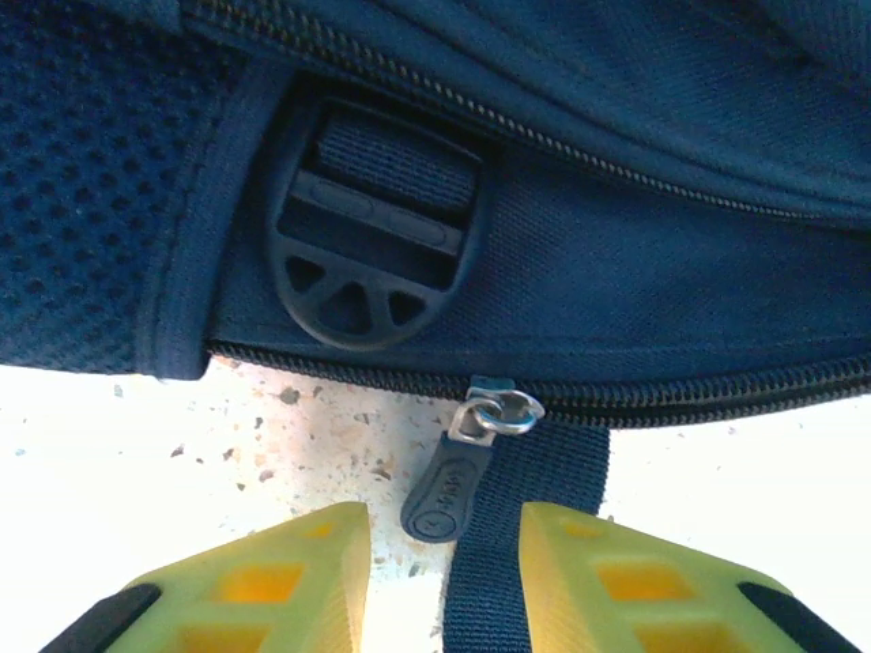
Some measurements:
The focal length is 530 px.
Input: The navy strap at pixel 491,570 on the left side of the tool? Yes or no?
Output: No
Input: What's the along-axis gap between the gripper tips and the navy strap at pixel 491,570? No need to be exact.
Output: 1 cm
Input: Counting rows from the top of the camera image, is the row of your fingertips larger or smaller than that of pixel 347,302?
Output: Larger
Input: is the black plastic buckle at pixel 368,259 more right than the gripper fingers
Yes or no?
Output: No
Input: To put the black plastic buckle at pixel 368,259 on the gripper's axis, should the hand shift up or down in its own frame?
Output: Up
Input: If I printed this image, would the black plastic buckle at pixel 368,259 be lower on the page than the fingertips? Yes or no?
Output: No
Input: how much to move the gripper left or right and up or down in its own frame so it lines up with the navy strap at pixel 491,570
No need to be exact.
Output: Right by 1 cm, then down by 2 cm
